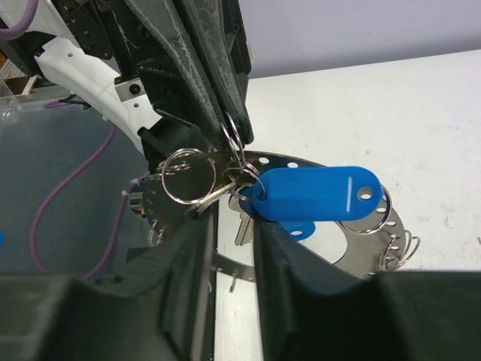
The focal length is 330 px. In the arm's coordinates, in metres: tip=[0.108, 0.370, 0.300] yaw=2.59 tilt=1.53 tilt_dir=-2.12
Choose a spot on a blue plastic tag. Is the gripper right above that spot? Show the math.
Blue plastic tag: at (316, 193)
Where the gripper would land: (273, 348)
Gap right in the picture ≈ 0.038 m
Gap up in the picture ≈ -0.004 m
Picture right, in the arm's axes = (cos(yaw), sin(yaw)) = (cos(2.59), sin(2.59)) = (-0.852, 0.524)
Picture up, in the arm's axes = (-sin(yaw), cos(yaw)) = (-0.524, -0.852)
Move = gap right × picture right + gap up × picture up = 0.038 × (-0.852, 0.524) + (-0.004) × (-0.524, -0.852) = (-0.030, 0.023) m
New position = tip + move = (0.108, 0.370) + (-0.030, 0.023) = (0.078, 0.393) m
Distance to move = √((-0.030)² + 0.023²) = 0.038 m
Lined up (within 0.02 m)? 0.038 ≥ 0.02, so no
